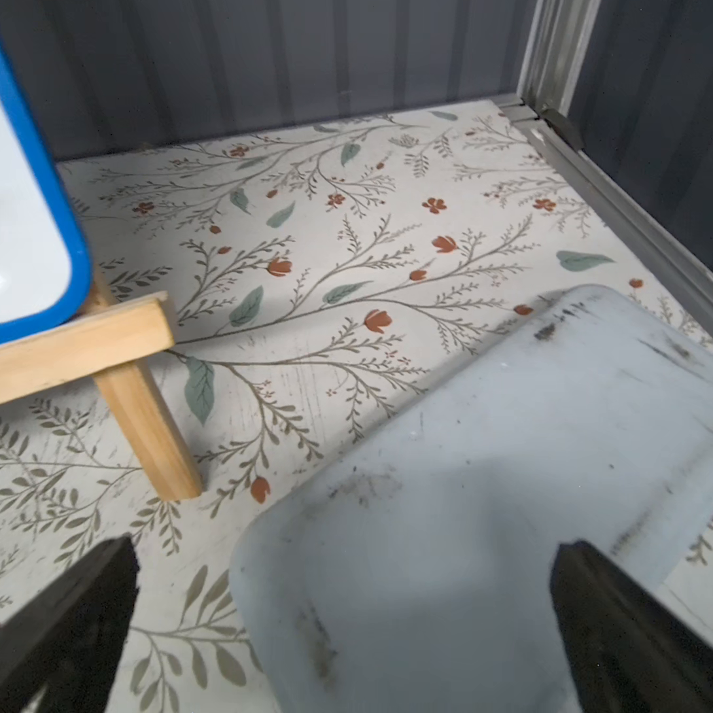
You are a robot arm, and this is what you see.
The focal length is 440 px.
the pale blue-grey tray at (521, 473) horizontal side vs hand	right
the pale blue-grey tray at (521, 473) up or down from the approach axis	down
